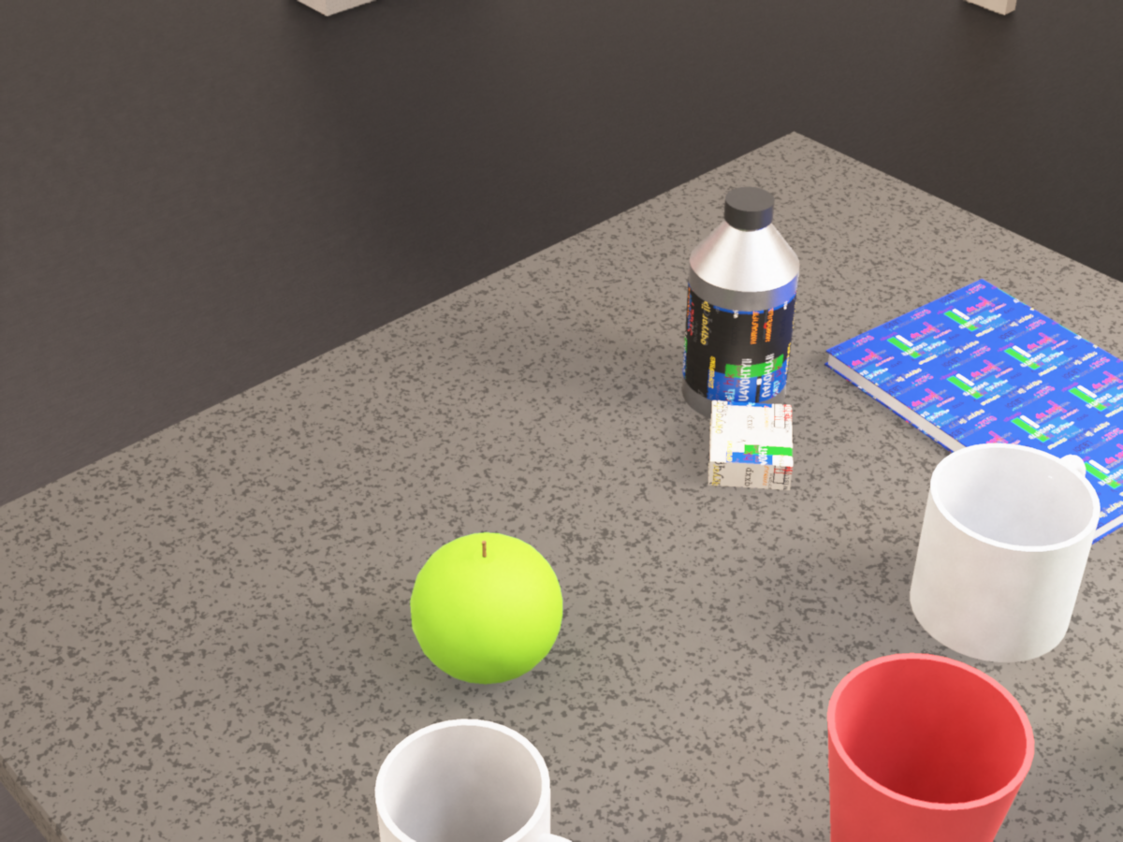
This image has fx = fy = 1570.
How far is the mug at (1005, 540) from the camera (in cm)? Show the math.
Actual size ≈ 11.9 cm
Edge pixels: (983, 660), (1024, 447)
Apparent size = √((1024 - 983)² + (660 - 447)²) = 217 px
Depth = focal length × actual size / apparent size = 1570 × 11.9 / 217 = 86.1 cm
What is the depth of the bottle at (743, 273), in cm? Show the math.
Actual size ≈ 13.8 cm
Edge pixels: (734, 401), (750, 187)
Apparent size = √((750 - 734)² + (401 - 187)²) = 215 px
Depth = focal length × actual size / apparent size = 1570 × 13.8 / 215 = 100.8 cm
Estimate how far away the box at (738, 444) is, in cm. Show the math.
Actual size ≈ 4.9 cm
Edge pixels: (710, 443), (790, 447)
Apparent size = √((790 - 710)² + (447 - 443)²) = 80 px
Depth = focal length × actual size / apparent size = 1570 × 4.9 / 80 = 96.2 cm
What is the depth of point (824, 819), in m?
0.77
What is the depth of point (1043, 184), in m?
2.94
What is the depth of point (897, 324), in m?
1.09
